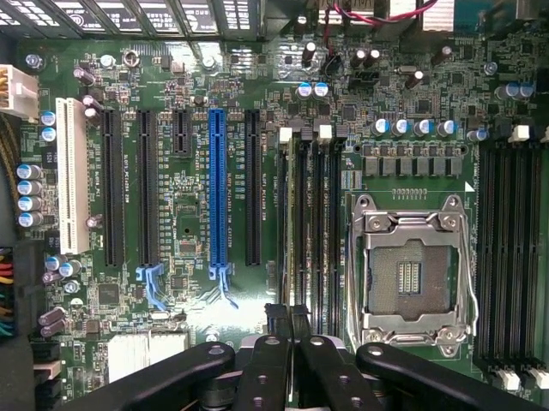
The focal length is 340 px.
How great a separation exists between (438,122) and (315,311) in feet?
0.455

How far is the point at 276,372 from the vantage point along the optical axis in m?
0.089

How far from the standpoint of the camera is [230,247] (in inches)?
8.03

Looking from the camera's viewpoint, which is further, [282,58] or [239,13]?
[282,58]

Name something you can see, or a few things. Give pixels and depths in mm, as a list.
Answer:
- ram [292,223]: 204 mm
- silver square processor socket [412,274]: 207 mm

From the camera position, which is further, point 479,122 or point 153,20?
point 479,122

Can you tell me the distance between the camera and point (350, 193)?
206 millimetres

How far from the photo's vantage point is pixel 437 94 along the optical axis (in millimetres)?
206

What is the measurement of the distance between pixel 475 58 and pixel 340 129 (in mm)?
102

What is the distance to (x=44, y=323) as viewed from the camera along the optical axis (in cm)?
18.9

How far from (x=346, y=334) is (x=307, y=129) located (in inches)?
5.00

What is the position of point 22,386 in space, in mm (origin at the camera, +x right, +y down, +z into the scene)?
(-129, 91, 172)

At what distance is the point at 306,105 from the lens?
202 millimetres

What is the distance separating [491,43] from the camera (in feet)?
0.676

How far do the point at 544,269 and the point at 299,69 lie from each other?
0.199m

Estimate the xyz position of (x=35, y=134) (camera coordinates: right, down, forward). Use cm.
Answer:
(-13.9, -4.4, 19.5)

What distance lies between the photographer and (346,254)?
0.206 meters
